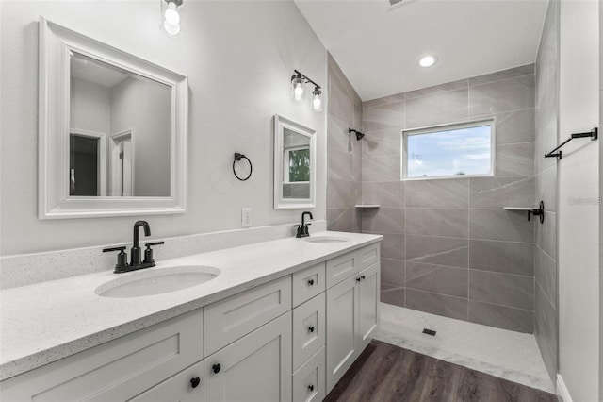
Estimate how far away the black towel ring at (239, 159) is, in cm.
161.2
